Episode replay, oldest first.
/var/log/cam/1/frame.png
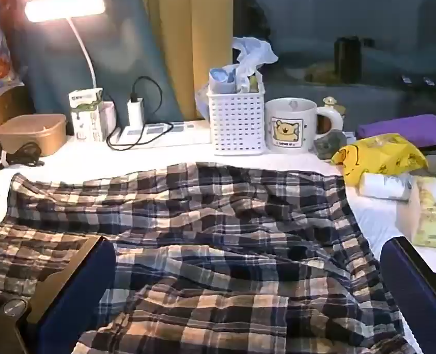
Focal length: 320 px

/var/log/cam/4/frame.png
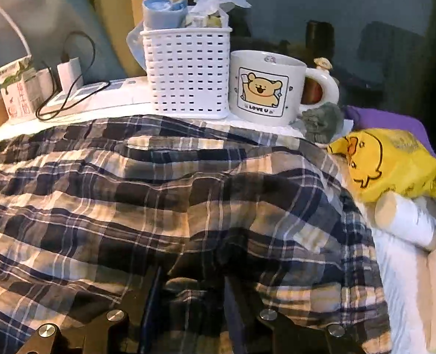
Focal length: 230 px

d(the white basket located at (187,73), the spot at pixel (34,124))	0.266m
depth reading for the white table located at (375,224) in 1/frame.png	0.364m
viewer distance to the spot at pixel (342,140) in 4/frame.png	0.202m
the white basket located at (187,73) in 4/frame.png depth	0.235m
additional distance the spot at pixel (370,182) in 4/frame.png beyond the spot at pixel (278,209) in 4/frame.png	0.059m
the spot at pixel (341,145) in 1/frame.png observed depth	0.519m
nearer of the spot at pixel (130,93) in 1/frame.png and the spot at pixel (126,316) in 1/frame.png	the spot at pixel (126,316) in 1/frame.png
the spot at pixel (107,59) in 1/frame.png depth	0.580m
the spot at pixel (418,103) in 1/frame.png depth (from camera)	0.812m
